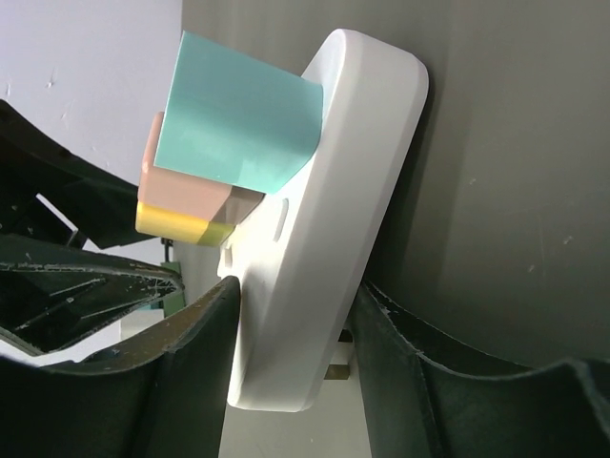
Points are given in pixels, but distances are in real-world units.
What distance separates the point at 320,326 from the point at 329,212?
approximately 4.0 cm
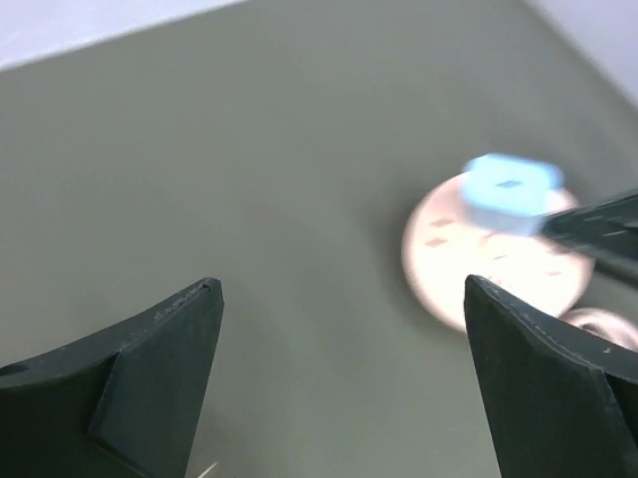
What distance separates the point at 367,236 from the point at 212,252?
approximately 9.9 cm
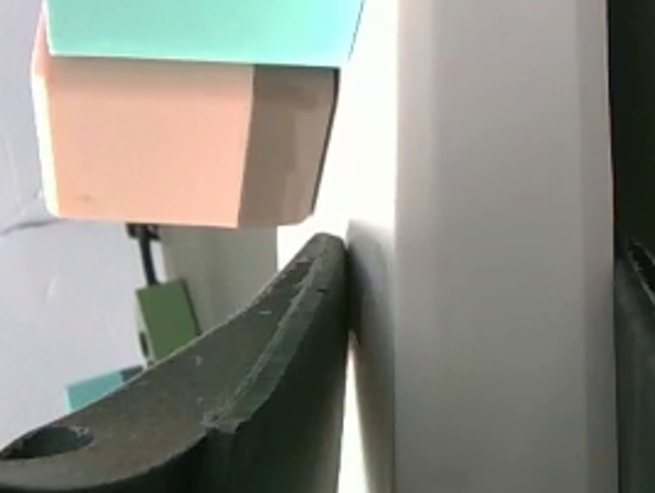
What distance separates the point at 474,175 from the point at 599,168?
approximately 1.7 cm
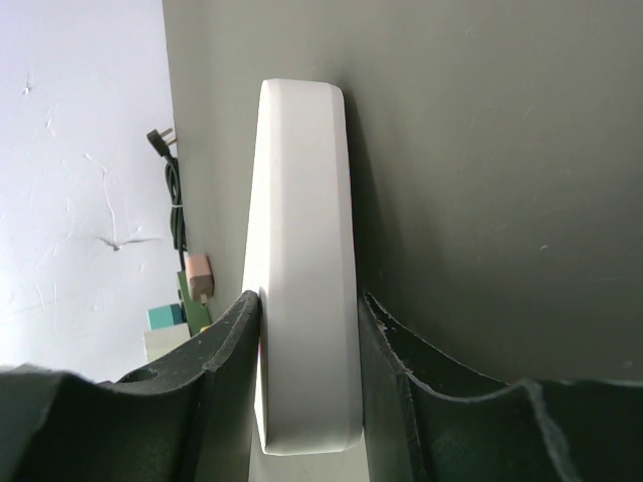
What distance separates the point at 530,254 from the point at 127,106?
approximately 68.5 cm
